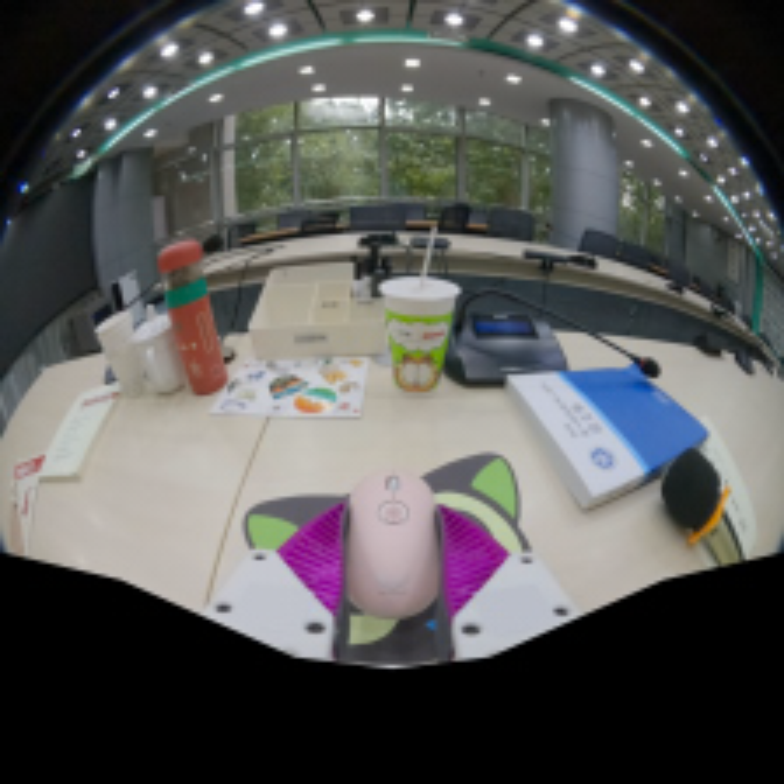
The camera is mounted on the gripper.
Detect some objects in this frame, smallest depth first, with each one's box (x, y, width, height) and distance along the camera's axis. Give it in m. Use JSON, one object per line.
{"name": "cat-shaped mouse pad", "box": [245, 455, 283, 210], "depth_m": 0.266}
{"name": "blue and white book", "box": [508, 364, 199, 144], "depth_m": 0.279}
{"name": "white paper cup", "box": [382, 276, 80, 116], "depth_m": 0.314}
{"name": "red thermos bottle", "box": [158, 242, 70, 154], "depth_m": 0.332}
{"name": "white mug", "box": [133, 315, 53, 77], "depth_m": 0.336}
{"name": "black conference microphone", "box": [455, 287, 207, 91], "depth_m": 0.360}
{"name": "paper booklet", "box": [210, 357, 158, 63], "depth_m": 0.408}
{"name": "beige storage box", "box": [248, 262, 137, 98], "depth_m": 0.475}
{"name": "black conference microphone", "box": [522, 248, 76, 22], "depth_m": 1.368}

